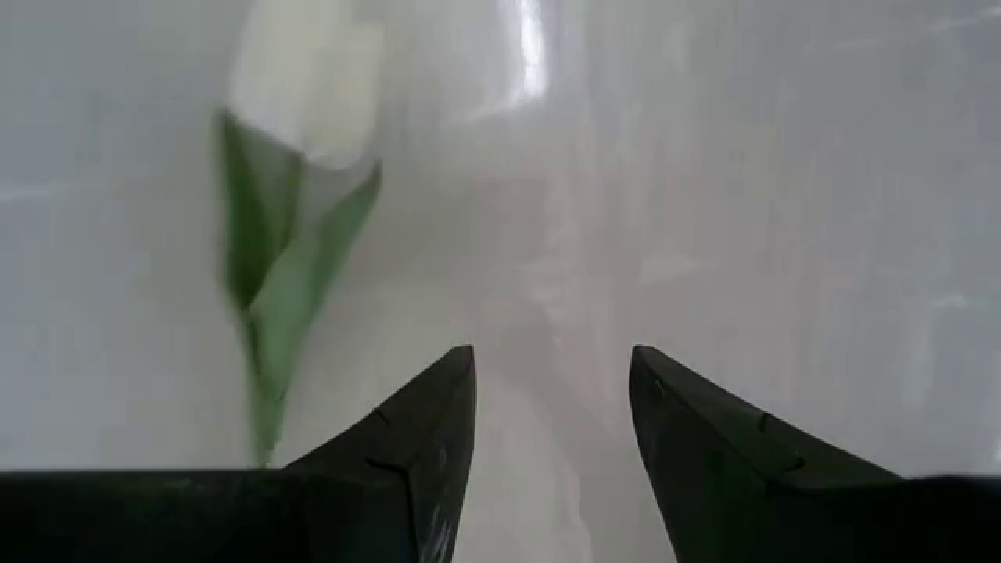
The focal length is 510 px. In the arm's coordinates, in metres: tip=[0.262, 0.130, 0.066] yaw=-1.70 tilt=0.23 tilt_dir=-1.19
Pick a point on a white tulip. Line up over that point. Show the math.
White tulip: at (297, 46)
Spot straight below the gripper: (498, 288)
Gap right in the picture: about -0.058 m
Gap up in the picture: about 0.075 m
Picture right, in the arm's axes = (cos(yaw), sin(yaw)) = (cos(-1.70), sin(-1.70)) = (-0.129, -0.992)
Picture up, in the arm's axes = (-sin(yaw), cos(yaw)) = (0.992, -0.129)
Move = gap right * picture right + gap up * picture up = -0.058 * (-0.129, -0.992) + 0.075 * (0.992, -0.129) = (0.082, 0.048) m
New position = tip + move = (0.262, 0.130) + (0.082, 0.048) = (0.344, 0.178) m
Length of the move = sqrt(0.082^2 + 0.048^2) = 0.095 m
Lined up before moving (within 0.02 m)? 0.095 >= 0.02, so no
